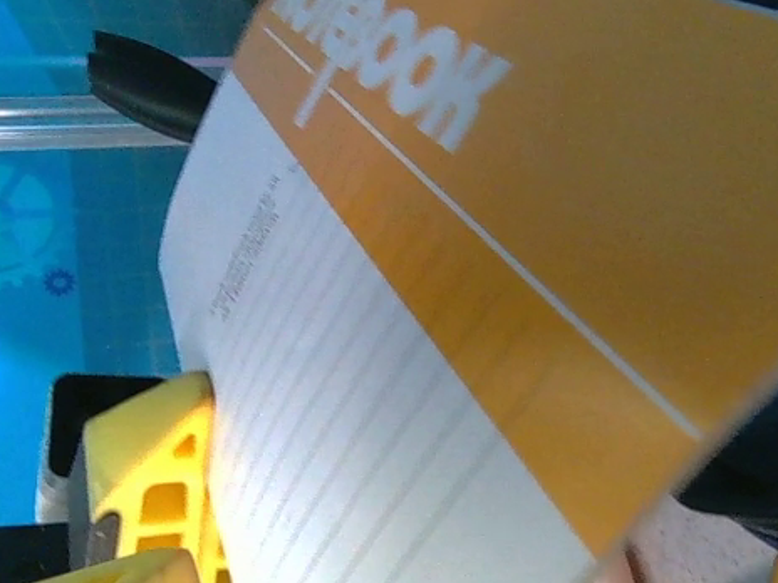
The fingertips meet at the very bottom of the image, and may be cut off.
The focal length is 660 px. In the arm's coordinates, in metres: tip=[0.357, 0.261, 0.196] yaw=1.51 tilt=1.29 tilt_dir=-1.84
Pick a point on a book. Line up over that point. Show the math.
Book: pixel (525, 205)
Spot straight below the gripper: (483, 581)
Gap right in the picture ≈ -0.006 m, ignoring height (the point only appears right of the landing spot because of the viewpoint)
Gap up in the picture ≈ 0.053 m
Picture right, in the arm's axes = (cos(yaw), sin(yaw)) = (cos(1.51), sin(1.51)) = (0.061, 0.998)
Picture up, in the arm's axes = (-sin(yaw), cos(yaw)) = (-0.998, 0.061)
Move = gap right × picture right + gap up × picture up = -0.006 × (0.061, 0.998) + 0.053 × (-0.998, 0.061) = (-0.053, -0.003) m
Goal = tip + move = (0.357, 0.261) + (-0.053, -0.003) = (0.304, 0.258) m
Distance to move = √((-0.053)² + (-0.003)²) = 0.053 m
Lined up to begin with (within 0.02 m)? 0.053 ≥ 0.02, so no
